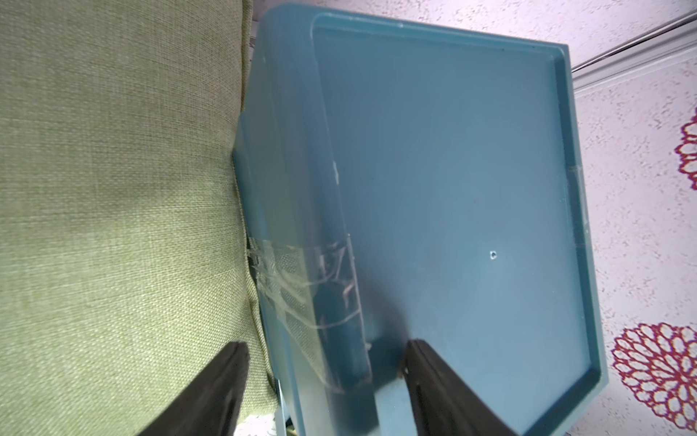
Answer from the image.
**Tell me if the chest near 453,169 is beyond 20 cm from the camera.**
No

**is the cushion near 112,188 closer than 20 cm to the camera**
Yes

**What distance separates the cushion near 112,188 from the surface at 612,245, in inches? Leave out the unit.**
31

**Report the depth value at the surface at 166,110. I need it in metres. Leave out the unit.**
0.16

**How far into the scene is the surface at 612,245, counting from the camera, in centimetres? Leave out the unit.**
50

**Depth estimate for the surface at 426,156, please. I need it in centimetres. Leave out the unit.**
10

